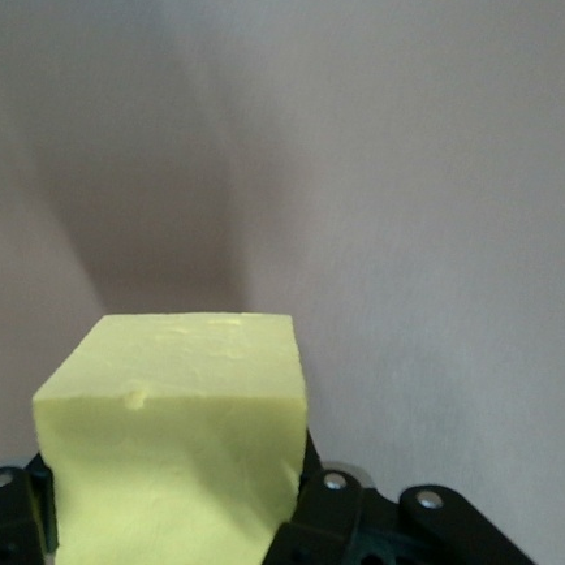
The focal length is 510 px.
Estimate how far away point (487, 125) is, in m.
0.202
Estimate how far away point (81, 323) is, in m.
0.244
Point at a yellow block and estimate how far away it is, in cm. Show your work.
Position in the image: (171, 421)
Opposite edges: (38, 439), (303, 439)
Span in pixels = 303 - 38 = 265 px
Actual span ≈ 6.1 cm
Distance from the camera = focal length × actual span / span in pixels = 510 × 6.1 / 265 = 11.7 cm
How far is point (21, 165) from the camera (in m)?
0.228
